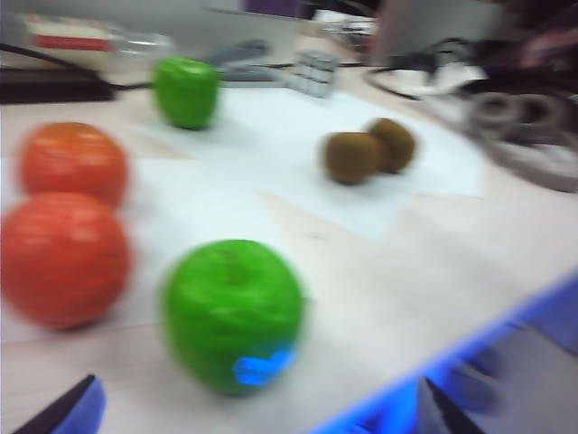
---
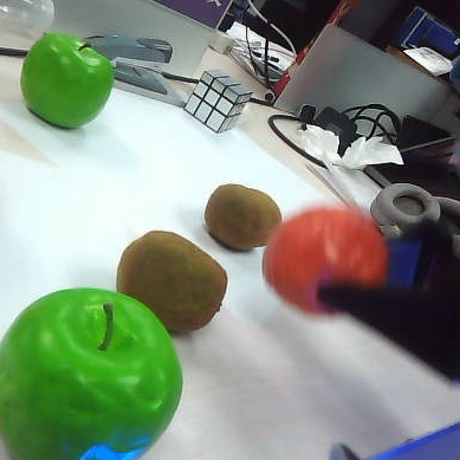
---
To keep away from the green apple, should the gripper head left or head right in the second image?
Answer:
right
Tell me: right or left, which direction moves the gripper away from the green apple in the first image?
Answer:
right
